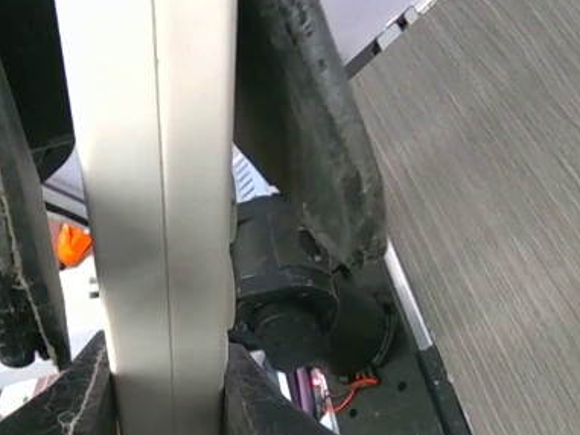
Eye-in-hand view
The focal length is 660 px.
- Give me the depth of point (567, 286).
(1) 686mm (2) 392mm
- 2
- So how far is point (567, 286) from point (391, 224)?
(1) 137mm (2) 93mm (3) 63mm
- 1
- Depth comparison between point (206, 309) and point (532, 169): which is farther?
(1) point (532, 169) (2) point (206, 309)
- 1
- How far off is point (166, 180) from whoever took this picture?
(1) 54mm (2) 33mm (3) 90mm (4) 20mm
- 3
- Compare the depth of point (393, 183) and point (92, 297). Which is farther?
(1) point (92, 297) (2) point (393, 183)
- 2
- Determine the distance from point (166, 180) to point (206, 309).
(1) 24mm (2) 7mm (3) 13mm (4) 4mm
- 1
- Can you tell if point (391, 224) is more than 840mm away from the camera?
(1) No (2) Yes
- 1
